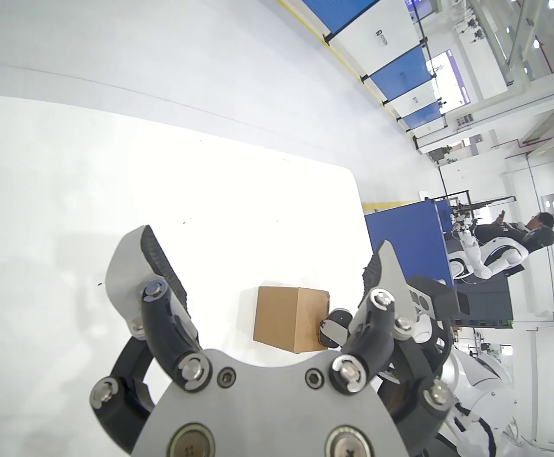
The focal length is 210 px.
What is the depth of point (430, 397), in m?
0.060
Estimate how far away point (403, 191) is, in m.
4.107
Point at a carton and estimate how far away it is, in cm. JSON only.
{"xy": [286, 317], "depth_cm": 27.5}
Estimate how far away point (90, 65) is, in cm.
76.9
